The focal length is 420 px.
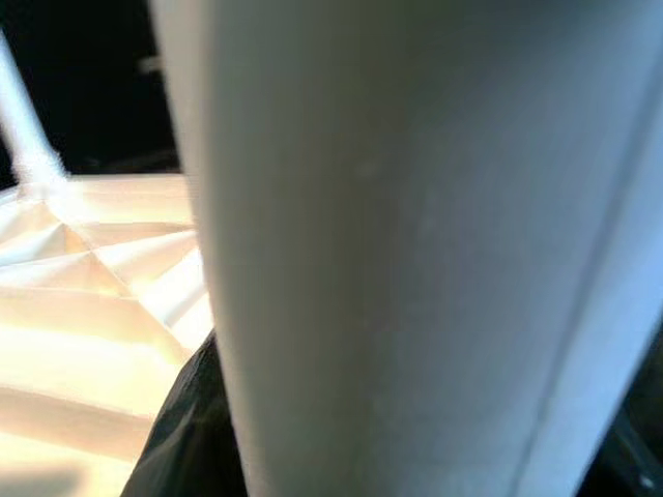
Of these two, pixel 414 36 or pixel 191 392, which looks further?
pixel 191 392

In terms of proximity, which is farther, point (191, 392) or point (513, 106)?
point (191, 392)

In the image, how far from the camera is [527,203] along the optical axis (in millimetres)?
46

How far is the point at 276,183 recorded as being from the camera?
48mm

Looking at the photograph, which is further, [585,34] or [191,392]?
[191,392]

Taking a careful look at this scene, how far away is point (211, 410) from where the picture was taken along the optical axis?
6.3cm

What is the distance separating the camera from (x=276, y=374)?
5.8cm

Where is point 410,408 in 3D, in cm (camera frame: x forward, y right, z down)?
(5.6, 1.0, 2.2)

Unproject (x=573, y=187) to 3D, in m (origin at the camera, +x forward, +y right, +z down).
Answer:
(0.046, 0.026, -0.006)

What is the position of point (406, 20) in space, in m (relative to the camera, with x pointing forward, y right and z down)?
(0.040, 0.007, -0.022)

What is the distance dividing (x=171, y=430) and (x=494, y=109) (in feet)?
0.199

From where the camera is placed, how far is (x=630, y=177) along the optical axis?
47 millimetres

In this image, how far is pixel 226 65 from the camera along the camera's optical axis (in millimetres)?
41

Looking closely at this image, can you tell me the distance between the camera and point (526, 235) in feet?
0.154

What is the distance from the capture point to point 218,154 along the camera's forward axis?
0.150ft

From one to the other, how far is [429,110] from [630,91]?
2.1 cm

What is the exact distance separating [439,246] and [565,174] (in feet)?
0.050

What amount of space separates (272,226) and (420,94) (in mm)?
22

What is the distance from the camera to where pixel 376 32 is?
1.62 inches

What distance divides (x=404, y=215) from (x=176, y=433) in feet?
0.150
